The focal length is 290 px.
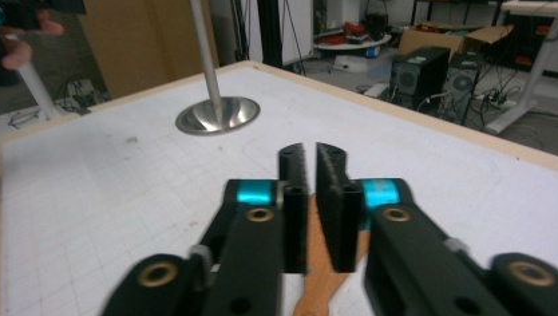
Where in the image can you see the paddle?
[325,275]

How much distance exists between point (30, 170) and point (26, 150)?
7.8 centimetres

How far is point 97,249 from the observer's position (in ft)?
0.932

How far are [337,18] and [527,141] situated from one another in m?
2.165

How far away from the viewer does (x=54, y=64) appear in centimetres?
208.7

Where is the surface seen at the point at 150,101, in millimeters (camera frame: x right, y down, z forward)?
(-264, -117, 597)

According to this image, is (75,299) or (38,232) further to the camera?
(38,232)

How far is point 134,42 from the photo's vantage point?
1719mm

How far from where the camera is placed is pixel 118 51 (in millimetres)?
1695

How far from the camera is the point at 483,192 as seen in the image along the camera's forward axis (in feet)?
1.003

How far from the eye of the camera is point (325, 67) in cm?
272.3

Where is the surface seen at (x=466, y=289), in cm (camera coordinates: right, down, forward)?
(2.8, 2.0, 4.3)

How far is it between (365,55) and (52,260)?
3036 mm

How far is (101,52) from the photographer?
1654 mm

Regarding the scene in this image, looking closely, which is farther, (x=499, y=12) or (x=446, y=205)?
(x=499, y=12)

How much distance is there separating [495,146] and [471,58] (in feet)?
4.999

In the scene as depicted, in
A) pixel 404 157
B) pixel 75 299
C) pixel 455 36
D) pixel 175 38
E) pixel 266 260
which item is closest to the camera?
pixel 266 260

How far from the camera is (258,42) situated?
6.582 feet
